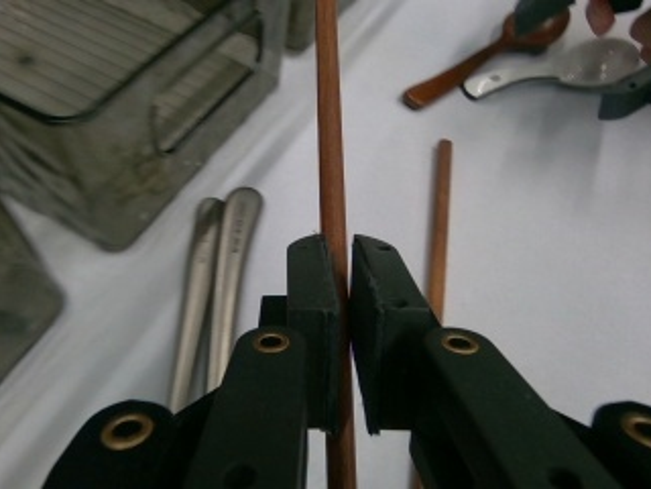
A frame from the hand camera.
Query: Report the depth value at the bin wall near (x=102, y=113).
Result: Roughly 135 mm from the viewpoint.
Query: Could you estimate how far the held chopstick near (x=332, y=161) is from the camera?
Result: 117 mm.
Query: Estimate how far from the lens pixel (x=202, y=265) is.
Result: About 190 mm.
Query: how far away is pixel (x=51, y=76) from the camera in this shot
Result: Somewhere near 241 mm.
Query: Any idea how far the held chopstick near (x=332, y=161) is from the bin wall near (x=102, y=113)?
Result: Looks like 77 mm.
